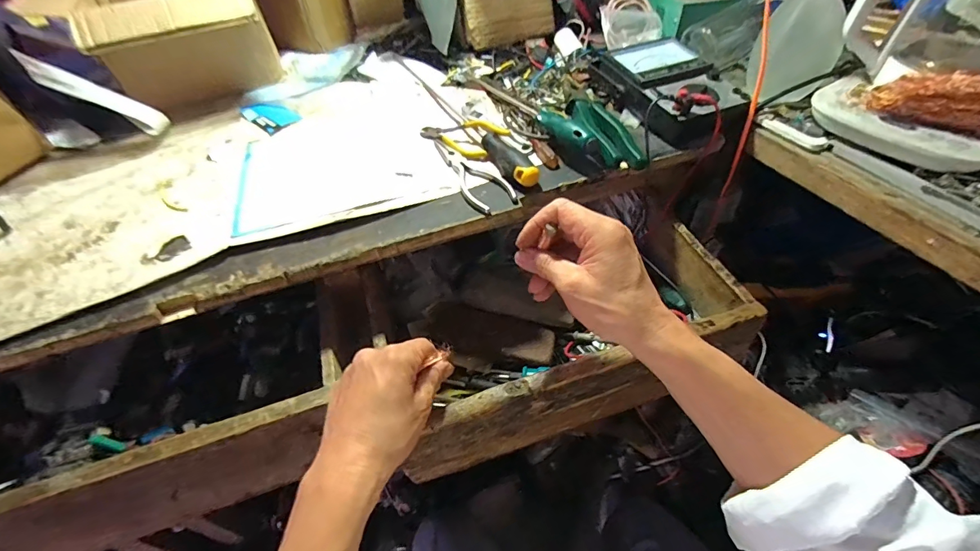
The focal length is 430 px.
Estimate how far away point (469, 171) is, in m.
0.493
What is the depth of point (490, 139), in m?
0.552
